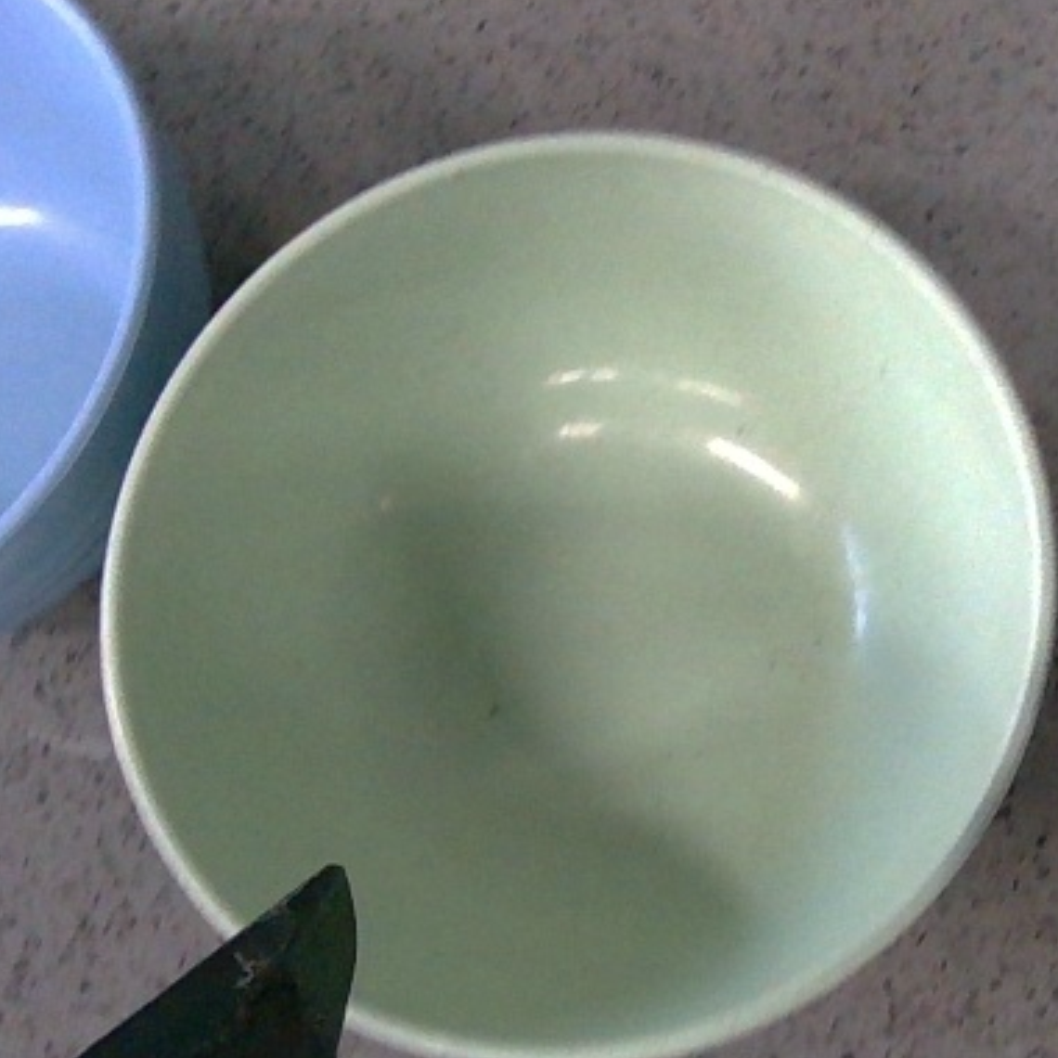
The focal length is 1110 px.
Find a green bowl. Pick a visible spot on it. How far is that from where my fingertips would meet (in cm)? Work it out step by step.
Where the fingertips would meet: pixel (778, 897), depth ≈ 10.0 cm
Green bowl: pixel (583, 577), depth ≈ 21.0 cm
Ahead = object depth - fingertip depth = 21.0 - 10.0 = 11.0 cm
Right of the fingertips ≈ -2.8 cm
Down from the fingertips ≈ -3.6 cm
Distance = sqrt(ahead^2 + right^2 + down^2) = sqrt(11.0^2 + (-2.8)^2 + (-3.6)^2) = 11.9 cm
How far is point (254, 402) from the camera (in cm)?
17.0
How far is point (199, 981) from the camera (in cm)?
8.1
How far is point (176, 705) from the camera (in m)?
0.161
